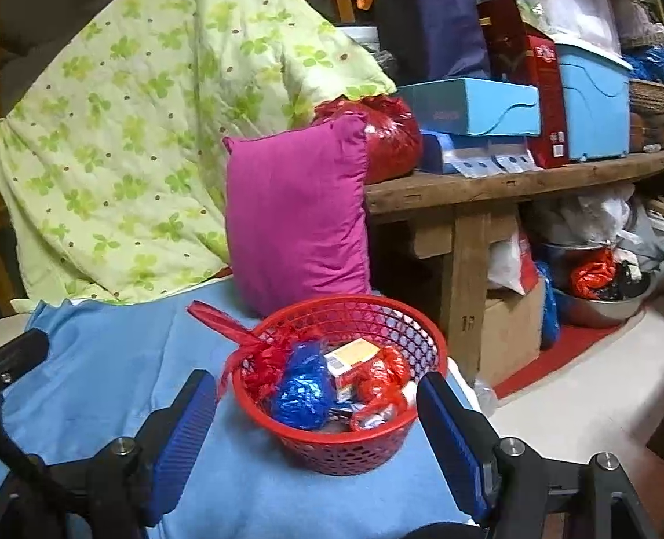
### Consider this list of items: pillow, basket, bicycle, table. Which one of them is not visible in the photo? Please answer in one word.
Bicycle

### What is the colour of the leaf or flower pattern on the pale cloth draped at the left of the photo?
Yellowish green

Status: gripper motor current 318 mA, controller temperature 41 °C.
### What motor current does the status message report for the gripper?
The status message reports a gripper motor current of 318 mA.

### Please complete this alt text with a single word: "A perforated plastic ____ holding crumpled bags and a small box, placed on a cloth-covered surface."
Basket

### Give the depth of the red ribbon-like strip at pixel (221, 319) relative to the camera. In metres, please. Roughly is fine.
0.41 m

